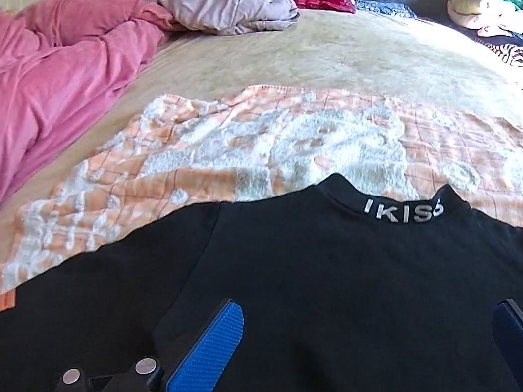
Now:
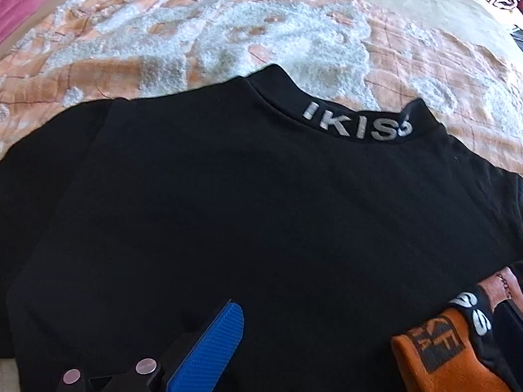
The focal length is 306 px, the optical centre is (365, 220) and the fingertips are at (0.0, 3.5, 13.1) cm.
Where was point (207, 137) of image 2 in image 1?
[298, 231]
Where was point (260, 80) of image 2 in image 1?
[329, 187]
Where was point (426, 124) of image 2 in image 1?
[454, 203]
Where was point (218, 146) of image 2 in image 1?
[307, 237]
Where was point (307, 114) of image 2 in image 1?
[366, 209]
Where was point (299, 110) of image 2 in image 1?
[360, 206]
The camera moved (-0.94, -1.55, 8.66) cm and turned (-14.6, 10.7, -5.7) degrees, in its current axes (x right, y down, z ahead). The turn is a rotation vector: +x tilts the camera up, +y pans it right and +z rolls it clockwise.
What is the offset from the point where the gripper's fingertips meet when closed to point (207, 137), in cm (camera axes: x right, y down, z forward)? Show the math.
Match in image 1: (298, 231)
Lens distortion: too large to triangulate
Depth ≈ 17.0 cm
Right of the camera ≈ -10.0 cm
Down from the camera ≈ -5.3 cm
Offset = (right, down, depth) - fingertips = (-10.0, -5.3, 17.0) - (0.0, 3.5, 13.1) = (-10.0, -8.8, 3.9) cm
Between the fingers? no
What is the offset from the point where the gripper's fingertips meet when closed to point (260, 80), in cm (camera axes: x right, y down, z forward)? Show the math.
Match in image 1: (329, 187)
Lens distortion: too large to triangulate
Depth ≈ 19.9 cm
Right of the camera ≈ -7.7 cm
Down from the camera ≈ -10.3 cm
Offset = (right, down, depth) - fingertips = (-7.7, -10.3, 19.9) - (0.0, 3.5, 13.1) = (-7.7, -13.8, 6.8) cm
Between the fingers? no
